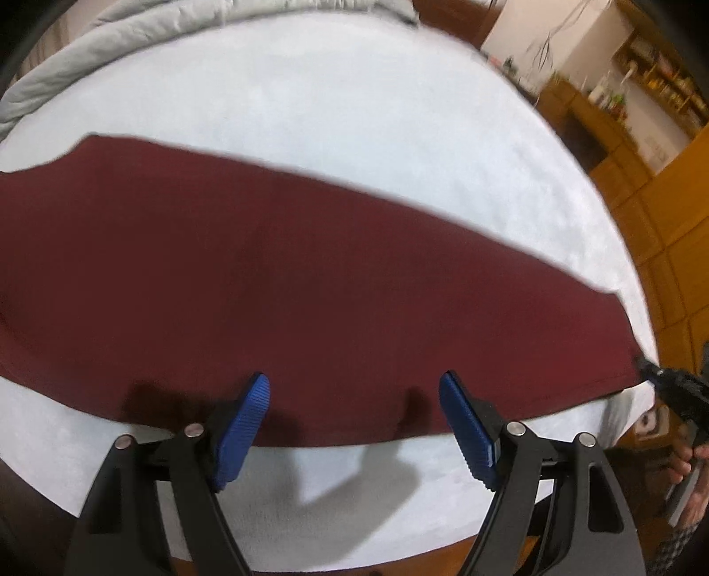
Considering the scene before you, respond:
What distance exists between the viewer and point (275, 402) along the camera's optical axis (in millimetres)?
132

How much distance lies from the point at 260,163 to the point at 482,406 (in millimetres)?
219

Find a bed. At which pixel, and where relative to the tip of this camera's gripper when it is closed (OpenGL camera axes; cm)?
(355, 115), offset (0.3, 24.8, -13.3)

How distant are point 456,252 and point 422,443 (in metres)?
0.143

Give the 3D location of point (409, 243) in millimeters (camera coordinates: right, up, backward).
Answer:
(41, 41, -193)

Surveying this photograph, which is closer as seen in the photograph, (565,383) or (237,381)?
(237,381)

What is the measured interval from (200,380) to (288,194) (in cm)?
13.6

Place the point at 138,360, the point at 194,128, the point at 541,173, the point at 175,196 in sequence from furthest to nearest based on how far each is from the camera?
the point at 541,173
the point at 194,128
the point at 175,196
the point at 138,360

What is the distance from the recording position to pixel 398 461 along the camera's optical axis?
5.45 inches

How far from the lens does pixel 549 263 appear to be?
0.248 m

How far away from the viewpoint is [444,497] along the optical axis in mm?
136

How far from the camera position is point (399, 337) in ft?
0.541

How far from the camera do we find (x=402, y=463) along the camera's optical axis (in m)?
0.139

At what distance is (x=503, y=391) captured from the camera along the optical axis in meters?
0.172

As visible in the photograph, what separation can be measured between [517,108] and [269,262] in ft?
2.824

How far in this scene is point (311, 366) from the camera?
14.4 centimetres

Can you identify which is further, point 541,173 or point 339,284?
point 541,173

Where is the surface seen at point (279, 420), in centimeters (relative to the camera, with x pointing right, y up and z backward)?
(-3.8, -6.2, -13.0)

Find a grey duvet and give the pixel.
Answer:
[111, 49]
